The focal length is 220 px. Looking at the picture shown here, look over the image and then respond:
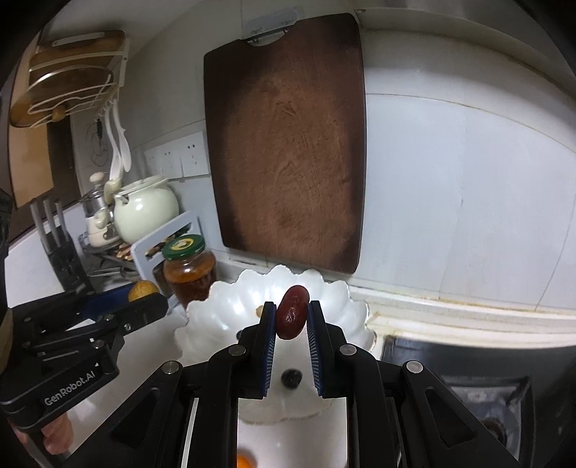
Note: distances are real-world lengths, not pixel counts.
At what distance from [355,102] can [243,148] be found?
0.186 meters

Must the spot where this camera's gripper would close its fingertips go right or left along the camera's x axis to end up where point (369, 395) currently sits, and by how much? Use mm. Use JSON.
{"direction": "right", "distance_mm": 21}

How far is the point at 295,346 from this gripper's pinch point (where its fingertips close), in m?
0.234

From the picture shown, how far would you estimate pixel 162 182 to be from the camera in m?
0.390

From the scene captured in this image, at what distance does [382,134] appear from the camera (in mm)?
254

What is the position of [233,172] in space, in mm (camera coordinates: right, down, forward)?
(-99, -127, 354)

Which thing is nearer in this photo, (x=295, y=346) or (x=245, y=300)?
(x=295, y=346)

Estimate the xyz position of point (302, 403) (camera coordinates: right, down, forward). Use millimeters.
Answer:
(14, 198, 231)

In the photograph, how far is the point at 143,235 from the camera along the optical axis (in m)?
0.384

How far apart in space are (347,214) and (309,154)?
0.318 ft

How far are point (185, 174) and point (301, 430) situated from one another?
1.694 feet

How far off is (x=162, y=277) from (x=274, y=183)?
28.2cm

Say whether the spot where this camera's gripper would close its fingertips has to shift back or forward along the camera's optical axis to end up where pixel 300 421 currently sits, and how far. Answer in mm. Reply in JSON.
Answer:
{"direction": "forward", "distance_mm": 92}

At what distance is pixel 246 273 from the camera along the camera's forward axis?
1.326 feet

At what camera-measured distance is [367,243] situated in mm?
343

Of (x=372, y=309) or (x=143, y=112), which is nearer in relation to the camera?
(x=372, y=309)

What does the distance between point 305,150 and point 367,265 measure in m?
0.211

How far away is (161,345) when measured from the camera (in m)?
0.333

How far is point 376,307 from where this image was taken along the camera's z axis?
37.4 cm

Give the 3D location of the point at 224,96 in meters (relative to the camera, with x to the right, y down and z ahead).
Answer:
(-0.109, -0.248, 0.291)

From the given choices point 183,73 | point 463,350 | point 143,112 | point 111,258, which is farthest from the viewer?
point 143,112

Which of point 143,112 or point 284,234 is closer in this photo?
point 284,234

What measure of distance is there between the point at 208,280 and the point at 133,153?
1.637 feet

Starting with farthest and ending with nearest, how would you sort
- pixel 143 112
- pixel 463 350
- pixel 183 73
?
pixel 143 112 > pixel 183 73 > pixel 463 350

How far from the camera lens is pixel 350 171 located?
27.0 cm

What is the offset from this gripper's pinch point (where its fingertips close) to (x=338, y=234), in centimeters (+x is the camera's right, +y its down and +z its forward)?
(6.8, -5.6, 18.9)

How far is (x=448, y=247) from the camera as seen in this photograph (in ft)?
0.921
